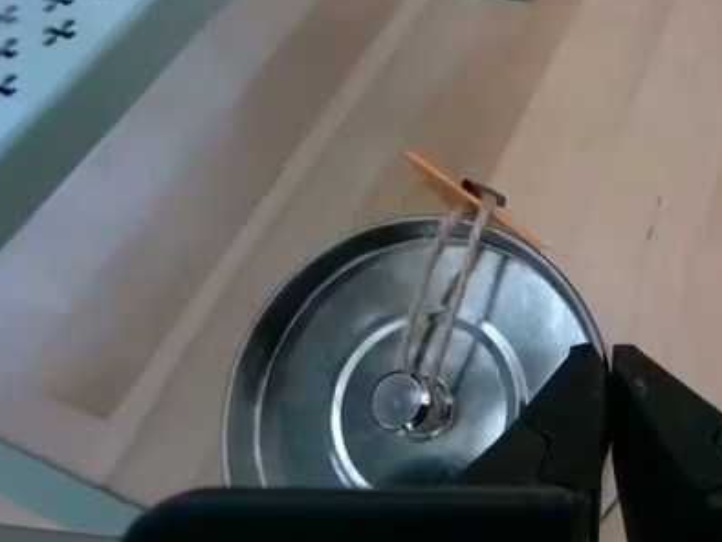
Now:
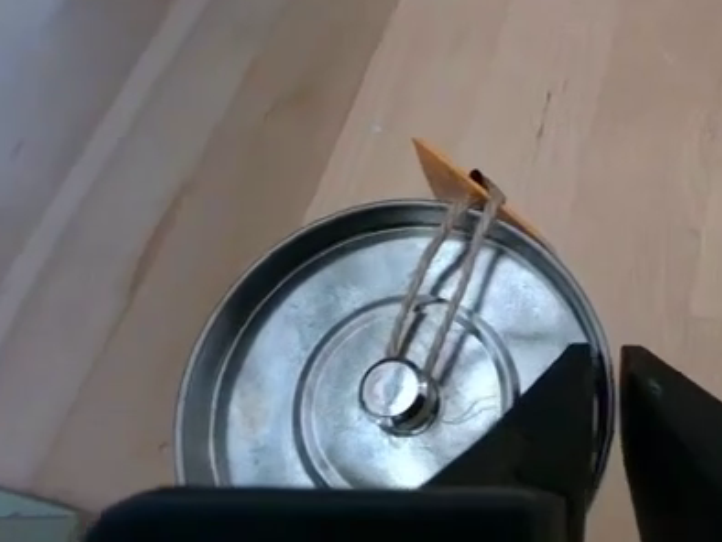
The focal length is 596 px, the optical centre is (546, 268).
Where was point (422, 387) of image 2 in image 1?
moved
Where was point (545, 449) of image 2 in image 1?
on the gripper
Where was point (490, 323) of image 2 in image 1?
moved
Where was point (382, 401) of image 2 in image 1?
moved
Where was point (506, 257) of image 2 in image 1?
moved
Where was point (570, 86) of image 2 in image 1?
[681, 193]
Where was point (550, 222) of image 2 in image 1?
[656, 320]
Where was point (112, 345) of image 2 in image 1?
hidden
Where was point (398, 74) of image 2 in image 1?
[524, 170]
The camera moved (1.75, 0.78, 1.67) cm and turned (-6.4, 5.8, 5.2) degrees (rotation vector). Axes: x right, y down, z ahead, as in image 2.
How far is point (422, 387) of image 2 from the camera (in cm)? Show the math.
In image 1: it moved, so can't triangulate
Depth ≈ 11.2 cm
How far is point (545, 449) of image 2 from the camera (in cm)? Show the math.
In image 1: it moves with the camera, so can't triangulate
Depth ≈ 6.6 cm
